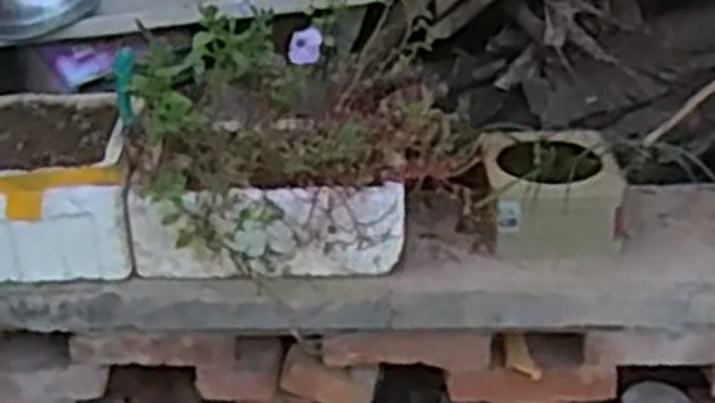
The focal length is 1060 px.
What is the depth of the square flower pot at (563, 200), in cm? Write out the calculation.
Opposite edges: (488, 182), (626, 182)
Physical span ~ 19.0 cm
Apparent span = 626 - 488 = 138 px
Depth = focal length * physical span / apparent span = 1060 * 19.0 / 138 = 145.9 cm
